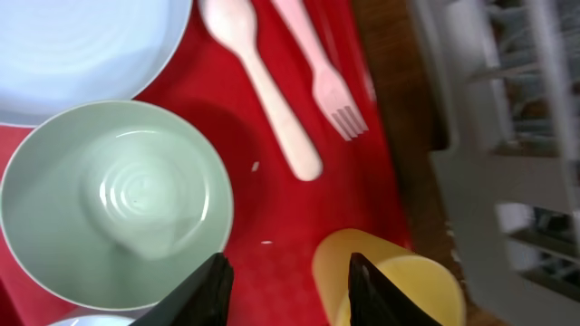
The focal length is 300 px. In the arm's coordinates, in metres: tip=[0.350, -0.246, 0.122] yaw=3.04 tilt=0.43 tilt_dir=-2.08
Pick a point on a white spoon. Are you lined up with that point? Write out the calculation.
White spoon: at (228, 14)
Spot straight below the gripper: (258, 197)
Error right in the image ≈ -0.021 m
Error up in the image ≈ 0.127 m
Image right, in the arm's axes = (cos(yaw), sin(yaw)) = (cos(3.04), sin(3.04)) = (-0.995, 0.101)
Image up, in the arm's axes = (-sin(yaw), cos(yaw)) = (-0.101, -0.995)
Move = error right × image right + error up × image up = -0.021 × (-0.995, 0.101) + 0.127 × (-0.101, -0.995) = (0.008, -0.128) m
Goal = tip + move = (0.350, -0.246) + (0.008, -0.128) = (0.358, -0.374) m
Distance to move = √(0.008² + (-0.128)²) = 0.128 m
Lined up (within 0.02 m)? 0.128 ≥ 0.02, so no
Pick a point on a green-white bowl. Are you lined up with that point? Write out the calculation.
Green-white bowl: at (118, 202)
Spot straight below the gripper: (258, 197)
Error right in the image ≈ -0.096 m
Error up in the image ≈ -0.001 m
Image right, in the arm's axes = (cos(yaw), sin(yaw)) = (cos(3.04), sin(3.04)) = (-0.995, 0.101)
Image up, in the arm's axes = (-sin(yaw), cos(yaw)) = (-0.101, -0.995)
Move = error right × image right + error up × image up = -0.096 × (-0.995, 0.101) + (-0.001) × (-0.101, -0.995) = (0.096, -0.009) m
Goal = tip + move = (0.350, -0.246) + (0.096, -0.009) = (0.446, -0.255) m
Distance to move = √(0.096² + (-0.009)²) = 0.096 m
Lined up (within 0.02 m)? 0.096 ≥ 0.02, so no
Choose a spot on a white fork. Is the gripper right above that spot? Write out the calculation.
White fork: at (331, 93)
Spot straight below the gripper: (258, 197)
Error right in the image ≈ 0.052 m
Error up in the image ≈ 0.078 m
Image right, in the arm's axes = (cos(yaw), sin(yaw)) = (cos(3.04), sin(3.04)) = (-0.995, 0.101)
Image up, in the arm's axes = (-sin(yaw), cos(yaw)) = (-0.101, -0.995)
Move = error right × image right + error up × image up = 0.052 × (-0.995, 0.101) + 0.078 × (-0.101, -0.995) = (-0.060, -0.072) m
Goal = tip + move = (0.350, -0.246) + (-0.060, -0.072) = (0.290, -0.318) m
Distance to move = √((-0.060)² + (-0.072)²) = 0.094 m
Lined up (within 0.02 m)? 0.094 ≥ 0.02, so no
